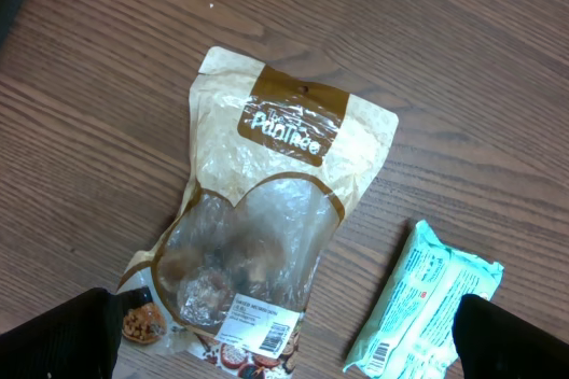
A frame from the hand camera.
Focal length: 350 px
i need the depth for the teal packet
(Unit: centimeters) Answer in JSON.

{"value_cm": 26.1}

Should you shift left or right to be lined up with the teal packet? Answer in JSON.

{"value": "right"}

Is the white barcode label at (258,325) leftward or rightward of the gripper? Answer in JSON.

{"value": "left"}

